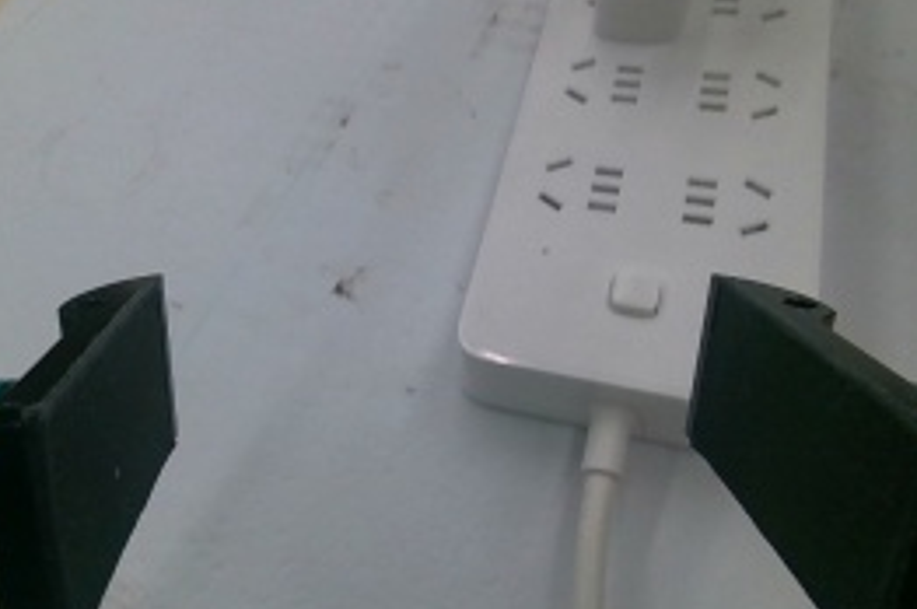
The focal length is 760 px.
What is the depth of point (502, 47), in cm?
29.5
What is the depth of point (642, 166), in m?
0.218
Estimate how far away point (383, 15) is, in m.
0.317
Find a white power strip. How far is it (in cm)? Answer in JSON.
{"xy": [659, 183], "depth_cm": 21.4}
